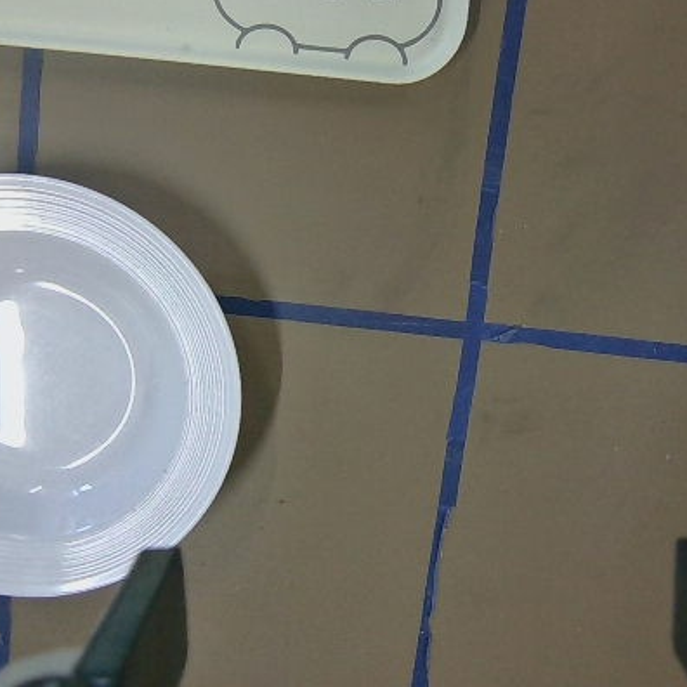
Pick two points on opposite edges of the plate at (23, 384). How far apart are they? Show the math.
Actual size ≈ 22.2 cm
Opposite edges: (22, 176), (22, 594)
Size in pixels = 594 − 176 = 418 px
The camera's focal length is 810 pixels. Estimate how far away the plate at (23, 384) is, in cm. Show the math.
Depth = focal length × actual size ÷ size in pixels = 810 × 22.2 ÷ 418 = 43.0 cm
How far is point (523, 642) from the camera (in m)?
0.468
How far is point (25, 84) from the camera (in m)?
0.416
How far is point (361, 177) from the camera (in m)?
0.424
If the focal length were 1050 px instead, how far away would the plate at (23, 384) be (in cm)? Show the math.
Depth = focal length × actual size ÷ size in pixels = 1050 × 22.2 ÷ 418 = 55.8 cm
